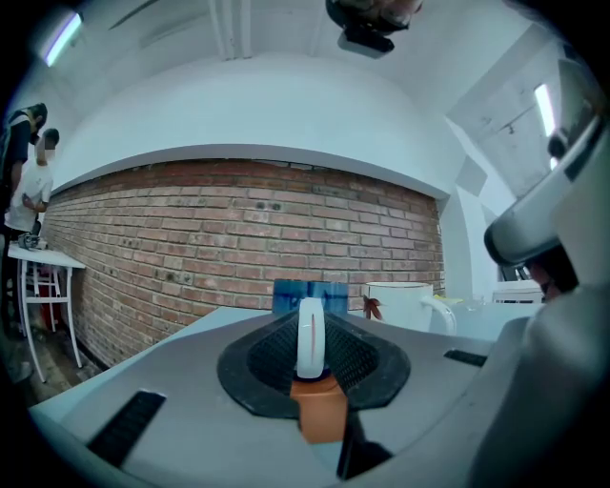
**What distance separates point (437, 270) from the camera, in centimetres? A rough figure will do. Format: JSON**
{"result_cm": 70}

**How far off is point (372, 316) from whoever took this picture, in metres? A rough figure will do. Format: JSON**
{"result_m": 0.13}

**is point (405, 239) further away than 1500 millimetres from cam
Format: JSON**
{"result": false}

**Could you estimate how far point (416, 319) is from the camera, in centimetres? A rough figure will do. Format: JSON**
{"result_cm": 11}

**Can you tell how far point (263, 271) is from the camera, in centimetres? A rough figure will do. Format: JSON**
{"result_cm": 55}

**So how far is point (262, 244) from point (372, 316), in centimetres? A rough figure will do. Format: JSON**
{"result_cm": 51}

